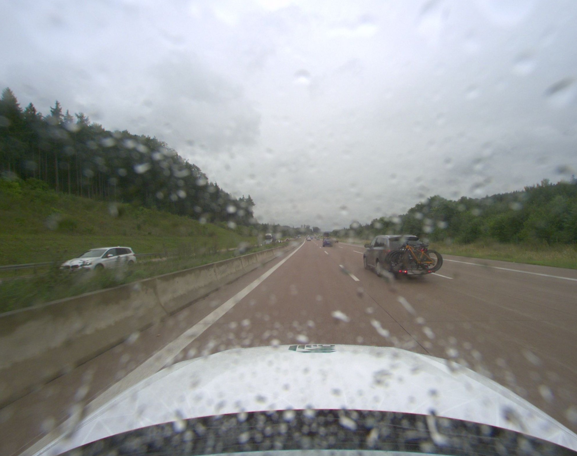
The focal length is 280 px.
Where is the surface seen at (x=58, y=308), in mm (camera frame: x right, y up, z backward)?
(-2840, -999, -3715)

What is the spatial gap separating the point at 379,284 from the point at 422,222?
65542mm

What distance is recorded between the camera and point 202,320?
5.48 m

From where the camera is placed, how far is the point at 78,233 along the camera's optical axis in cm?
4175

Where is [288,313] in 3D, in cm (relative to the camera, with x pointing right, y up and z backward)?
(2, -173, -576)

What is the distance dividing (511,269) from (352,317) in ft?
35.9

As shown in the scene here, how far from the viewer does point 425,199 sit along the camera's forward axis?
73687 mm

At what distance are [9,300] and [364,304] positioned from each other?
18.9 feet

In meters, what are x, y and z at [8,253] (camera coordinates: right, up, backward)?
(-25.66, -2.39, -28.04)

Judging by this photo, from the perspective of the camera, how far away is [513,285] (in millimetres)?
8159

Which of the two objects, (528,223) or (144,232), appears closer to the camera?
(528,223)

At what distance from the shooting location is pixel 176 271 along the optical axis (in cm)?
706

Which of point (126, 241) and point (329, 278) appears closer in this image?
point (329, 278)

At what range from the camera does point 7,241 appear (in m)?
30.5

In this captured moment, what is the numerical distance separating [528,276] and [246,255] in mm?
11734

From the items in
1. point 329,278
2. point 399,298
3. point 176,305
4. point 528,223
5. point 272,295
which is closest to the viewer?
point 176,305

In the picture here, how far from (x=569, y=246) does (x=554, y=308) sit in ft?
89.9

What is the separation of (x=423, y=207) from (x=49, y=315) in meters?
79.5

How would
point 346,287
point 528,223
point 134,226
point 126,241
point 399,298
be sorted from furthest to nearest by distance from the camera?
point 134,226 > point 126,241 > point 528,223 > point 346,287 > point 399,298

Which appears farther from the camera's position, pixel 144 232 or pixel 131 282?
pixel 144 232

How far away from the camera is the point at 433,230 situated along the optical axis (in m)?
59.3

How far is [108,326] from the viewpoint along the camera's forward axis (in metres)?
4.39

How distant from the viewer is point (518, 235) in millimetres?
33698
